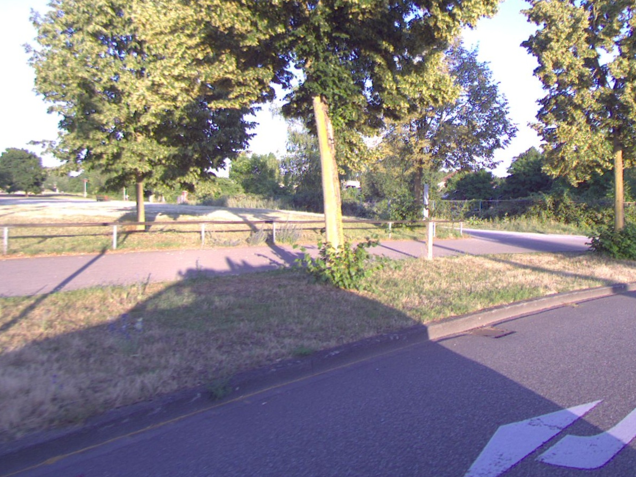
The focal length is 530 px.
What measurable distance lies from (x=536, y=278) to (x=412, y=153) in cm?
1144

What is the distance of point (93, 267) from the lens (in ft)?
33.0

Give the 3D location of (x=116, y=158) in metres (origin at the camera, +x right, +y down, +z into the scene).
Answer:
(-5.25, -2.03, 14.02)

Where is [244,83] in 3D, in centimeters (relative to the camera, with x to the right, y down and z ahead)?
(-118, -238, 836)

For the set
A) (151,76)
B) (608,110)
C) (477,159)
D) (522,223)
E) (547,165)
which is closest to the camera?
(151,76)

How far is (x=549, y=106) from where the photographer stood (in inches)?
620

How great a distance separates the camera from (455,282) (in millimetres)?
9493

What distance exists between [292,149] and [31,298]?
4.25 m

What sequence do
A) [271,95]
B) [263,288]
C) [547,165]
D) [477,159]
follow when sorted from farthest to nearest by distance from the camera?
1. [477,159]
2. [547,165]
3. [271,95]
4. [263,288]

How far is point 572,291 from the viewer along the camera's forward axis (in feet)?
28.5

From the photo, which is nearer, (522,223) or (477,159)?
(477,159)

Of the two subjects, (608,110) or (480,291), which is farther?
(608,110)

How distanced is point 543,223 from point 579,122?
50.1ft

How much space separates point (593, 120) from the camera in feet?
43.9

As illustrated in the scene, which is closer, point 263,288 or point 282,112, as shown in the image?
point 263,288

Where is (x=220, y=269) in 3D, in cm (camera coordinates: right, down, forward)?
(-188, 57, 1042)

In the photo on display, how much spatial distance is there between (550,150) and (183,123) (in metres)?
9.55

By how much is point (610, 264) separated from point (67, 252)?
40.9ft

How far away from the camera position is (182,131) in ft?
43.5

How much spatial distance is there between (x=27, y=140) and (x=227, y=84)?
711 cm

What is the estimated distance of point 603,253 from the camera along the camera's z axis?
14.7 m

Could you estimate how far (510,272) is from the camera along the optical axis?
11.0 metres

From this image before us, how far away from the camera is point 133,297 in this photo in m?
7.66
